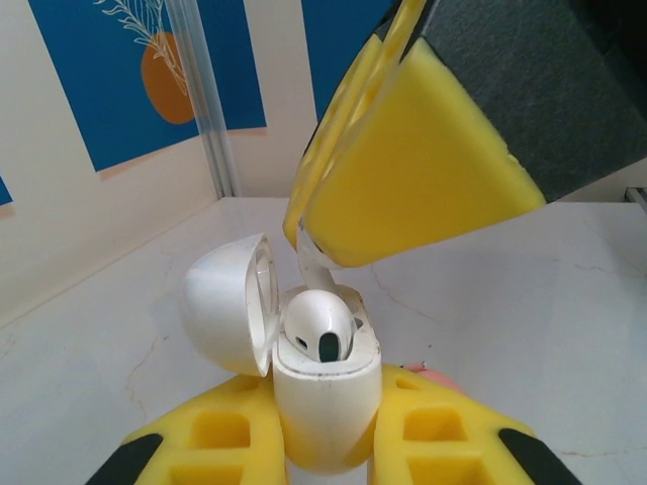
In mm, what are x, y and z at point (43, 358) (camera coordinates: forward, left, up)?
(405, 288, -120)

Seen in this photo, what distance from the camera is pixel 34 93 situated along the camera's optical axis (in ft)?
1.706

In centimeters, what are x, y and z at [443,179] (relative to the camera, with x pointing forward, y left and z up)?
(6.7, -2.0, 1.1)

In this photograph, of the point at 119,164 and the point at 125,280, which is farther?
the point at 119,164

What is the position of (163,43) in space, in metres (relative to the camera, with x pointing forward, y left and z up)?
(0.711, 0.290, 0.357)

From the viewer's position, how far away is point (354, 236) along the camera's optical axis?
76 mm

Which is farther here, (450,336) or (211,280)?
(450,336)

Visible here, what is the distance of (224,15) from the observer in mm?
719

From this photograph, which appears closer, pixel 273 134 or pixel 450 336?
pixel 450 336

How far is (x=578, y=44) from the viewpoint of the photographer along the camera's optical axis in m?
0.069

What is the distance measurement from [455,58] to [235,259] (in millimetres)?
51

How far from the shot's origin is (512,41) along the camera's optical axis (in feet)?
0.214

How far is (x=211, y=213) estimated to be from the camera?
2.443ft

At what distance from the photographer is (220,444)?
71mm

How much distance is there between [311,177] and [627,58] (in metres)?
0.068

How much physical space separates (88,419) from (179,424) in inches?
12.79

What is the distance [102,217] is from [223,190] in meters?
0.285

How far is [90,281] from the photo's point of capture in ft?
1.809

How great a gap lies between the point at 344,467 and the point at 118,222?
67.2cm

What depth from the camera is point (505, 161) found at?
6.5 cm

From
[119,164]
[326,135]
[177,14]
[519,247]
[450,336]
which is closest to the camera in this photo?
[326,135]

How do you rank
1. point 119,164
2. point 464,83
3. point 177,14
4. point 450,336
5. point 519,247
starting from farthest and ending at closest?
point 177,14 > point 119,164 > point 519,247 > point 450,336 > point 464,83

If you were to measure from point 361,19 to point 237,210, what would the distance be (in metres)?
0.386
